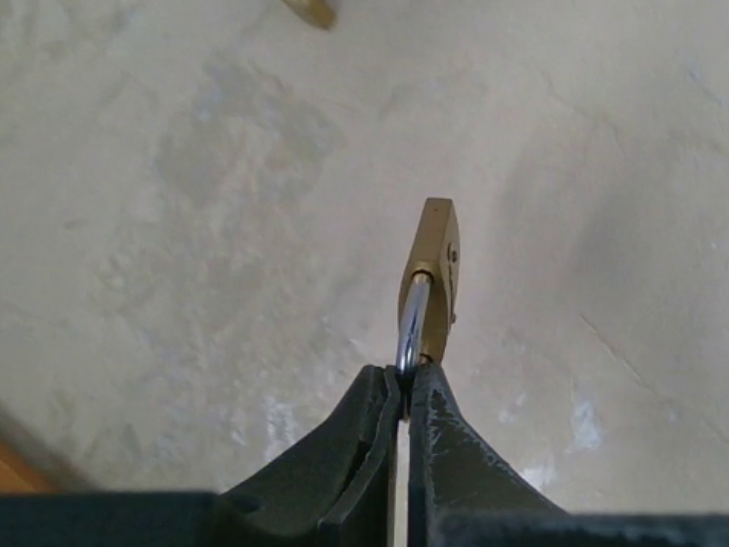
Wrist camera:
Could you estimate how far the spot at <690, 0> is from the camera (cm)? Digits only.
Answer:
25.4
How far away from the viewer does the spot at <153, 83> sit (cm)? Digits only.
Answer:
34.0
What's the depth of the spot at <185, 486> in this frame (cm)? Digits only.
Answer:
32.1
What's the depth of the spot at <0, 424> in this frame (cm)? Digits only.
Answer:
36.0
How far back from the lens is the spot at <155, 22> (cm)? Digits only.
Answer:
34.1
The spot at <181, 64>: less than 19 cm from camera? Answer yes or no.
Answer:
No.
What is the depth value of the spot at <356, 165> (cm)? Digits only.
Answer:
30.0
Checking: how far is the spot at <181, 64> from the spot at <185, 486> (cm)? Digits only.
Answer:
20.4
